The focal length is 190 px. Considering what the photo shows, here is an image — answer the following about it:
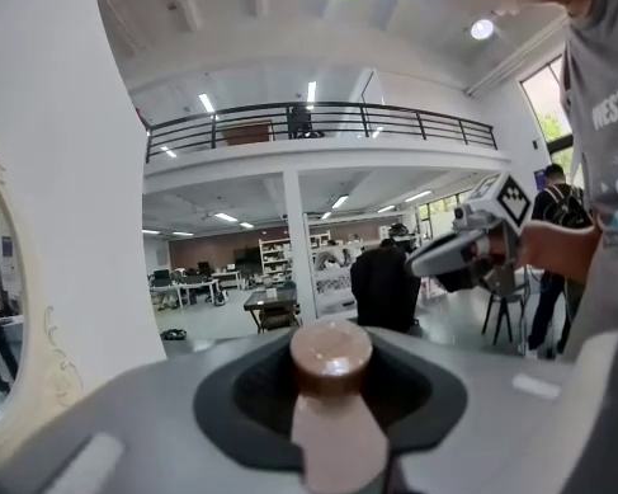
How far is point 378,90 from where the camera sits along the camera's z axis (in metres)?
3.670

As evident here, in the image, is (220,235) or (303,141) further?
(220,235)

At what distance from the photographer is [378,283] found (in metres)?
1.345

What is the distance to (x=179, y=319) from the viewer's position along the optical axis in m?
4.573

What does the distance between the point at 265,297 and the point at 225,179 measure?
1956mm

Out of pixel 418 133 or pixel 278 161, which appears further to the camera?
pixel 418 133

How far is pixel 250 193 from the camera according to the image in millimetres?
4470

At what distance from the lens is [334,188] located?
5018 millimetres

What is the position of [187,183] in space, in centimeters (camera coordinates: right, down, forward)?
(-201.4, -101.4, 278.1)

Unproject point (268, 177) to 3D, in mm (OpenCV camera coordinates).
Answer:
(-691, -1165, 3060)

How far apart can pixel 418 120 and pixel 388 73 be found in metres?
1.685

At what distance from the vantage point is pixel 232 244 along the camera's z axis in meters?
6.796

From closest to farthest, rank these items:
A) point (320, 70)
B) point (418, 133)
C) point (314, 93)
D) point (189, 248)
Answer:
point (418, 133), point (320, 70), point (314, 93), point (189, 248)

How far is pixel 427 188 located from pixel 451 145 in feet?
6.927

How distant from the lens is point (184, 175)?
2771mm

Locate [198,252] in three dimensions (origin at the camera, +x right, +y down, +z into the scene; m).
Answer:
(-4.109, 0.224, 6.664)

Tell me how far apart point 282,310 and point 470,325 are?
2773 mm

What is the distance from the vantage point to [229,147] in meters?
2.781

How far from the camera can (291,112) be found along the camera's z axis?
3.200 meters

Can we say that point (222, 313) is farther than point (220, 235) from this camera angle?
No

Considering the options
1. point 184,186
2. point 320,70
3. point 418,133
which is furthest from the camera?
point 320,70

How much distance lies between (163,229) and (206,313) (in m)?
3.256

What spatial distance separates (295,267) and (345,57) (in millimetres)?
5511
